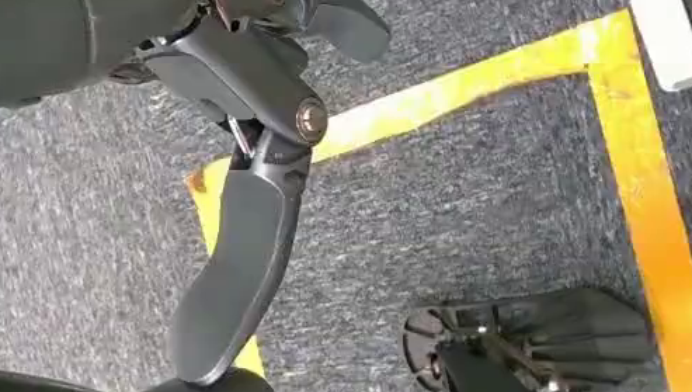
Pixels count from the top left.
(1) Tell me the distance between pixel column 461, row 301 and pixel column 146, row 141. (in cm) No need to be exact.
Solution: 50 cm
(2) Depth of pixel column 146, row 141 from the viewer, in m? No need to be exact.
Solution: 0.87 m
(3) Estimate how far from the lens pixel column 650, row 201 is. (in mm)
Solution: 575 mm
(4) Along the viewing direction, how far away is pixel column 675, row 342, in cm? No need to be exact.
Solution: 57 cm
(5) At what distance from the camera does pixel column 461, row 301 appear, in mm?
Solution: 656 mm
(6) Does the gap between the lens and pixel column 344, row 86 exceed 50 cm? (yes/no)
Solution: yes
